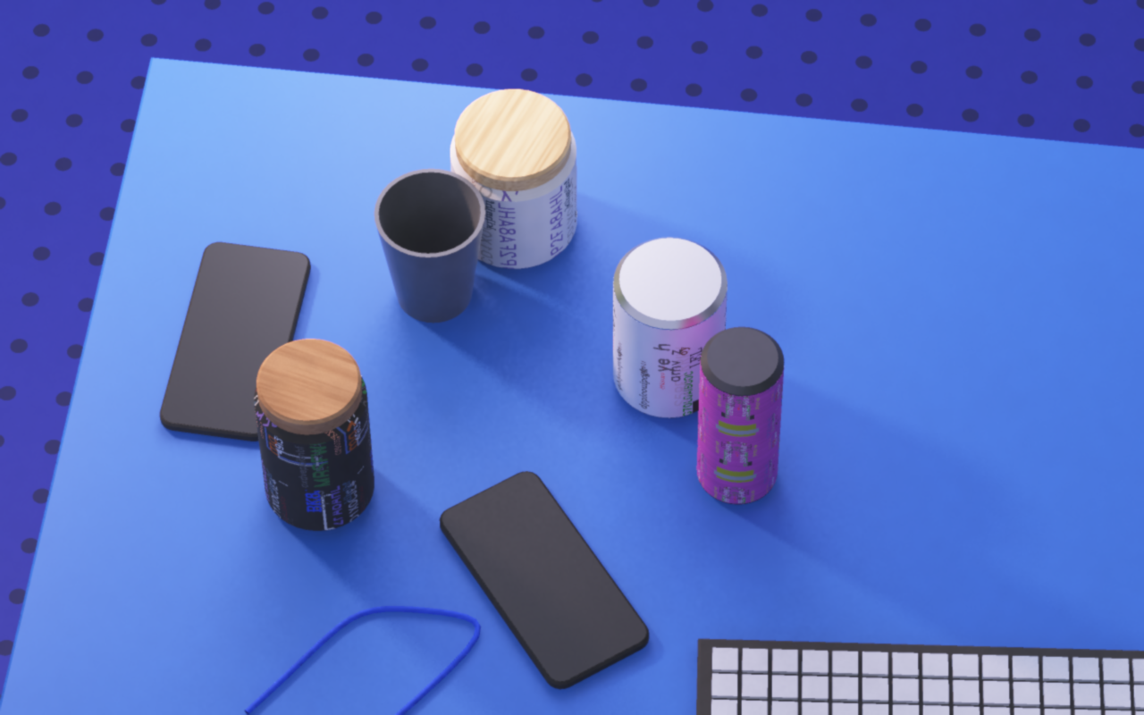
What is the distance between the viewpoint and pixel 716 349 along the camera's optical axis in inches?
101.45

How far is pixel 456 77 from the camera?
3.744 m

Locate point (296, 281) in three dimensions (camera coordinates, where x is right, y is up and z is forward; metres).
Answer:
(-0.187, 0.052, 2.766)

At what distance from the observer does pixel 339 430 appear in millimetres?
2573

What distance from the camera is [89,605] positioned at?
8.624 feet

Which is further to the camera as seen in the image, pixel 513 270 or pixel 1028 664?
pixel 513 270

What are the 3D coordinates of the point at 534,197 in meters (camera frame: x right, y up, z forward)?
(-0.025, 0.107, 2.713)

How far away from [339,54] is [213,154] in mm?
932

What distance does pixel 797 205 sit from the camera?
110.65 inches

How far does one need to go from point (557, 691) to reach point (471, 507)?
0.146 meters

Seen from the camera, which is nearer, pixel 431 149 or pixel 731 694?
pixel 731 694

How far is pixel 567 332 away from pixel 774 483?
0.607ft

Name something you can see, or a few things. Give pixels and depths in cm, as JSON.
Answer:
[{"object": "cup", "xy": [431, 241], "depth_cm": 276.5}]

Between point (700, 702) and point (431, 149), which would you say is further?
point (431, 149)

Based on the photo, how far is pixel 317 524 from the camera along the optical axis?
2.646m

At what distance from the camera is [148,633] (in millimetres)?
2616

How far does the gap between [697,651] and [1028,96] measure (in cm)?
125.8

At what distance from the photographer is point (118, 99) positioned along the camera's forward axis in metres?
3.732
